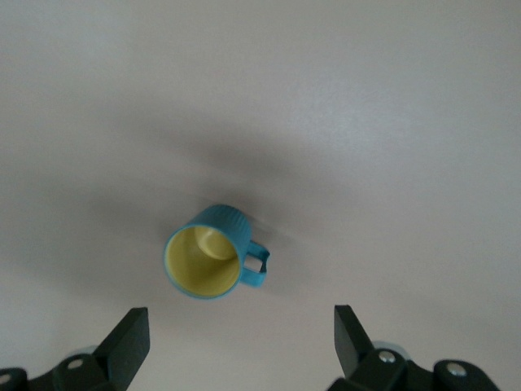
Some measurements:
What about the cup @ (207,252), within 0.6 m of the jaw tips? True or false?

true

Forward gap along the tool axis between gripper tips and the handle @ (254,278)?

202 mm

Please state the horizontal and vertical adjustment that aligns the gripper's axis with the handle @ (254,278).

right: 3 mm, down: 61 mm

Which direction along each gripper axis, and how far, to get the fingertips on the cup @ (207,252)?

left: 59 mm, down: 41 mm, forward: 247 mm

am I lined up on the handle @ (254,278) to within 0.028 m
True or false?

false

